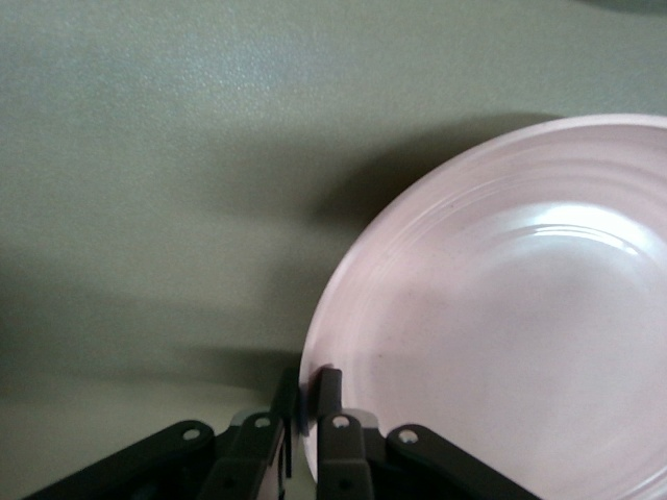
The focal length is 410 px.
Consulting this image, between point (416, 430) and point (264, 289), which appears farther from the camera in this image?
point (264, 289)

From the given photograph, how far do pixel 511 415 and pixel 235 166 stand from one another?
0.505ft

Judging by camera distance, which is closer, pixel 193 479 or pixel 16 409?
pixel 193 479

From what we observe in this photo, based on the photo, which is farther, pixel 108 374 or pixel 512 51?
pixel 108 374

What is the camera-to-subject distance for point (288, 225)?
5.90 inches

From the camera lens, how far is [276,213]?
14.8cm

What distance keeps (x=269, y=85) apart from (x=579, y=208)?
0.12 metres

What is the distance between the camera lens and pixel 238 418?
5.04 inches

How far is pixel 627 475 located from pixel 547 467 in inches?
1.41

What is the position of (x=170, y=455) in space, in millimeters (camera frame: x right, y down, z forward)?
(-42, 51, 101)

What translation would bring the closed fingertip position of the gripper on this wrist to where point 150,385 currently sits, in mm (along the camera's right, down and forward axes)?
(-68, -7, 4)

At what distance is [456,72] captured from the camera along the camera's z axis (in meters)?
0.14

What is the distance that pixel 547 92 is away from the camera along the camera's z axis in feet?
0.45

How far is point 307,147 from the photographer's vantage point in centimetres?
14.2

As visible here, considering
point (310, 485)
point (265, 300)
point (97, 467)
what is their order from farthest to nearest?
point (310, 485) > point (265, 300) > point (97, 467)

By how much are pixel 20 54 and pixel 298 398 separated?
148mm

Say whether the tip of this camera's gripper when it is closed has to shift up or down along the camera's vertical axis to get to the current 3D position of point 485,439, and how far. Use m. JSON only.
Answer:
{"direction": "down", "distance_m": 0.020}

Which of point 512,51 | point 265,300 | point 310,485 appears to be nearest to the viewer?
point 512,51

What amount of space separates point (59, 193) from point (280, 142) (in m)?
0.08

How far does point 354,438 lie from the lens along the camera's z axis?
0.361 ft

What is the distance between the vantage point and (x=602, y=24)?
0.13 m

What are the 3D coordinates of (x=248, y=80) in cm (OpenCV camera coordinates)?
(-3.0, -5.8, 13.5)

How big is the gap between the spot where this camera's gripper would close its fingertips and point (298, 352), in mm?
23

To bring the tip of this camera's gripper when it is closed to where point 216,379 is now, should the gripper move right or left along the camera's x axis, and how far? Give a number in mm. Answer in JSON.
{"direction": "left", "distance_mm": 40}

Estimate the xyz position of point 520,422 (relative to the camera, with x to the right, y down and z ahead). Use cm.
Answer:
(8.0, 7.3, 17.5)

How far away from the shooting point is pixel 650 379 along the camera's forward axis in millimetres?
168

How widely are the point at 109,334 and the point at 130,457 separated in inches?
2.95
